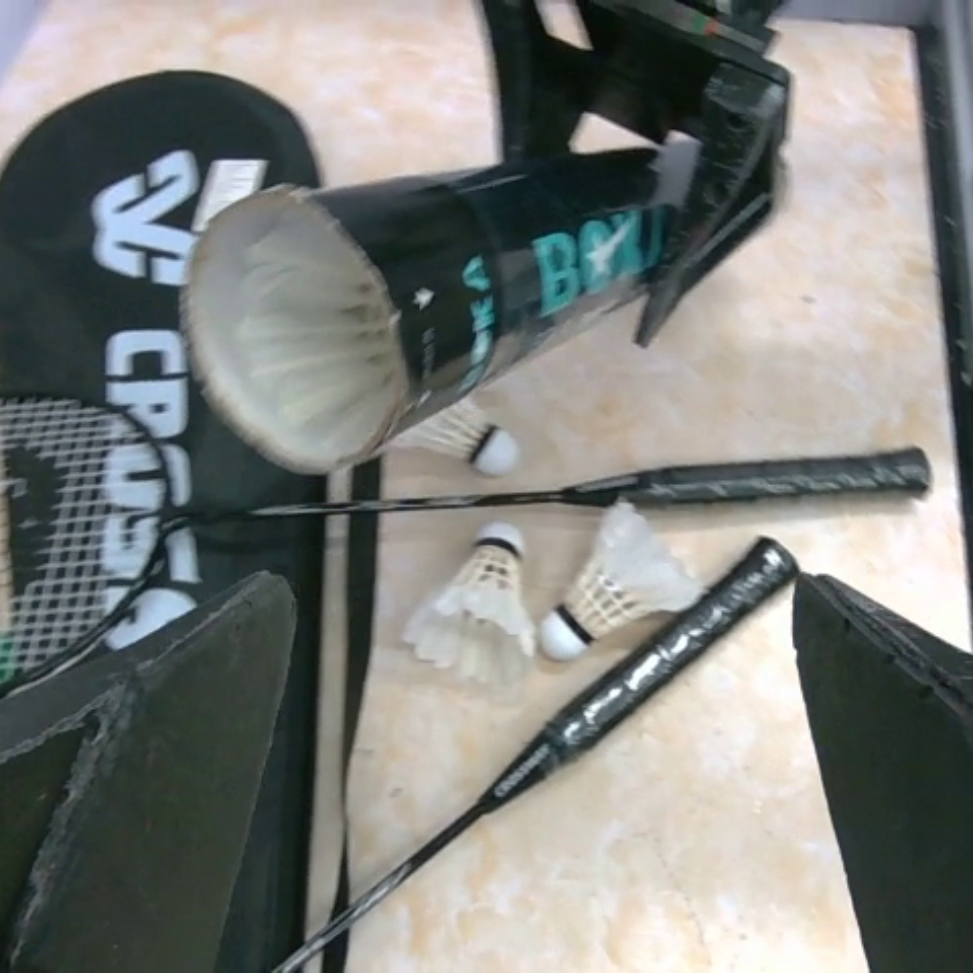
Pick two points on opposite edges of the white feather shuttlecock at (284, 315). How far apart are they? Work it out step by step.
Actual size ≈ 6.8 cm
Endpoints: (234, 202), (351, 464)
Size in the image = √((351 - 234)² + (464 - 202)²) = 287 px
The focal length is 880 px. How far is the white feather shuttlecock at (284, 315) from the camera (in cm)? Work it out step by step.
Depth = focal length × actual size / size in the image = 880 × 6.8 / 287 = 20.9 cm
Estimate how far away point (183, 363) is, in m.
0.534
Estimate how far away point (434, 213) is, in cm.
22.4
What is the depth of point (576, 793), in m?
0.435
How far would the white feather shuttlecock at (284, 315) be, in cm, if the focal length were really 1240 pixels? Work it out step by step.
Depth = focal length × actual size / size in the image = 1240 × 6.8 / 287 = 29.4 cm
